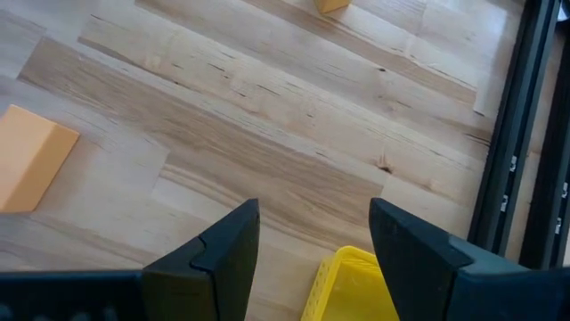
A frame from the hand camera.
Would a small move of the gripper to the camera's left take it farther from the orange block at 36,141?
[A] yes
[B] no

B

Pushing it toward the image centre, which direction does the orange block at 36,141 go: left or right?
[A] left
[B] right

B

